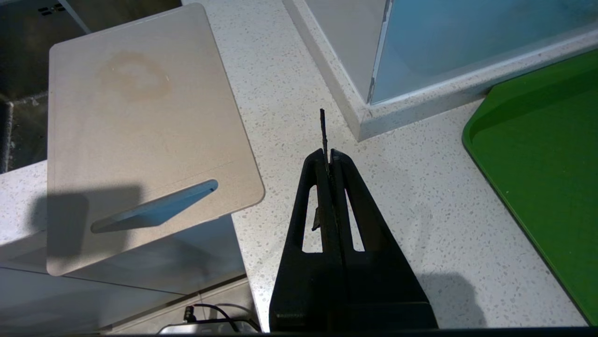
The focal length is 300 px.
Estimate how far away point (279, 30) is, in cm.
47.4
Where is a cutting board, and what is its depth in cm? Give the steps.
Pixel: (152, 167)
Edges: (47, 163), (234, 100)
Span in the image = √((234 - 47)² + (163 - 100)²) = 197 px
Real span ≈ 24.6 cm
Distance = focal length × real span / span in the image = 300 × 24.6 / 197 = 37.5 cm
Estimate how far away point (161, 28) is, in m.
0.49
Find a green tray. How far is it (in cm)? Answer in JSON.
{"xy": [530, 132], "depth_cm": 36.9}
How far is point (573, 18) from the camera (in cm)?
33.9
